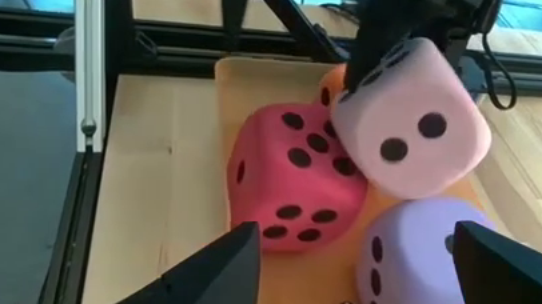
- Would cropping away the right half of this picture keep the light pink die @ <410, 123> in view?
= no
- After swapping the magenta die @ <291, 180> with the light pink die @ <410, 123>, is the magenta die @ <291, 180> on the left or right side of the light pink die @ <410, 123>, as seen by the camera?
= right
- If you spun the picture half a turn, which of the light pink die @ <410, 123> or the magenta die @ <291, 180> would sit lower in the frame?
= the light pink die
